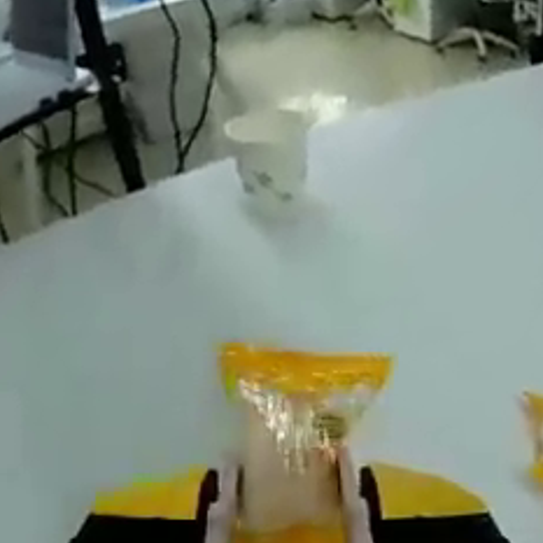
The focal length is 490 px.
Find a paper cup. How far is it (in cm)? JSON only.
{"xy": [269, 140], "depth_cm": 41.2}
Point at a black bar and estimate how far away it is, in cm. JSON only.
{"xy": [120, 129], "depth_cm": 74.8}
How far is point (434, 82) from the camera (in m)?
2.817
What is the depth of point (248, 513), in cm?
11.4
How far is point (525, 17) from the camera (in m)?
3.348
